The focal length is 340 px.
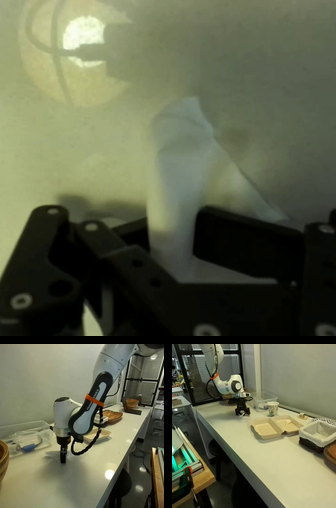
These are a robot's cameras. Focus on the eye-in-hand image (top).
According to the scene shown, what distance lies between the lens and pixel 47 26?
12.3 cm

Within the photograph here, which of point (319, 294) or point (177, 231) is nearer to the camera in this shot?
point (319, 294)

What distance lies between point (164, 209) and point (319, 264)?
5.1 centimetres

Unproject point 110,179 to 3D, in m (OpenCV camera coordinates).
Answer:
(-0.024, 0.005, 0.139)

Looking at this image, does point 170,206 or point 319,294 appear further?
point 170,206

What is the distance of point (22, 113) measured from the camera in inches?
5.21

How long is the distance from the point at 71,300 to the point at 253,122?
9.2 cm

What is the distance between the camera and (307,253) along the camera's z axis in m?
0.10

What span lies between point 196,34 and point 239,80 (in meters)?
0.02

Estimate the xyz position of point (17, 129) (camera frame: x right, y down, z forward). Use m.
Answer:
(-0.062, -0.016, 0.134)

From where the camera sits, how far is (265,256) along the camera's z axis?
10.3 centimetres

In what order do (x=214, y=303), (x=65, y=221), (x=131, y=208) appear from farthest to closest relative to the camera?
(x=131, y=208) → (x=65, y=221) → (x=214, y=303)

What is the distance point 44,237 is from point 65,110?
0.05 m

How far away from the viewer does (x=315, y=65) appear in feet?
0.43

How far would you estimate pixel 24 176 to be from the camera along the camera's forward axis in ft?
0.46

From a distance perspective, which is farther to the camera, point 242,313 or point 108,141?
point 108,141

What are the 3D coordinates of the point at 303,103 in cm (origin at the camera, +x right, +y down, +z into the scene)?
(4.9, -2.4, 13.4)

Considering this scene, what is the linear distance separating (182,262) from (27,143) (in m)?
0.08

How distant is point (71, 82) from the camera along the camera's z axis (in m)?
0.13

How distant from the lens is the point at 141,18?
124 mm

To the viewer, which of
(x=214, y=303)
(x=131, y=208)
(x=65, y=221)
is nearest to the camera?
(x=214, y=303)

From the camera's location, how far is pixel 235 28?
0.413 feet

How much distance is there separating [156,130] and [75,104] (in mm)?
34
